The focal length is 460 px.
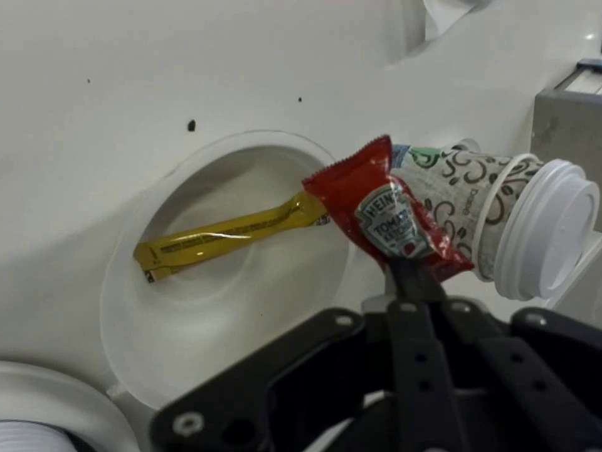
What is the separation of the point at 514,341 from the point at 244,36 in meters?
0.201

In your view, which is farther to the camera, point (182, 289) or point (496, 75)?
point (496, 75)

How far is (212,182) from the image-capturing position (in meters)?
0.240

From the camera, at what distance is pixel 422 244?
0.159 metres

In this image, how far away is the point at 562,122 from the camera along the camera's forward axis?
18.01 inches

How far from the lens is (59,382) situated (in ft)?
0.733

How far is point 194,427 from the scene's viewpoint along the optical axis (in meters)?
0.085

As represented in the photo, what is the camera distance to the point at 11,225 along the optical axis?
0.201 metres

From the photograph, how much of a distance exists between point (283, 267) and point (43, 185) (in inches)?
5.07

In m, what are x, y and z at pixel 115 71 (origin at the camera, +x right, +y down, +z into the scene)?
(-0.081, -0.068, 0.209)

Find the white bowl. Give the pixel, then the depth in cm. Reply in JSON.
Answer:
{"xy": [204, 339], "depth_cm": 25.9}

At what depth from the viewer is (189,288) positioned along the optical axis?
253mm

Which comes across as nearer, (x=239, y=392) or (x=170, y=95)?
(x=239, y=392)

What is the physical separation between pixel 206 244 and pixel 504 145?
35.4cm

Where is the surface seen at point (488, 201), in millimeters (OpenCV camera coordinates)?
(105, -14, 252)

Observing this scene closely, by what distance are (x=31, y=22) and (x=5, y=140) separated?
4.7 cm

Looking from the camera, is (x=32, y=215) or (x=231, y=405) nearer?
(x=231, y=405)

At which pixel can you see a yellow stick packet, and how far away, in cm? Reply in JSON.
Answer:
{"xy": [229, 236], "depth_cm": 23.2}

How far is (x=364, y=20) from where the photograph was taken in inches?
11.26
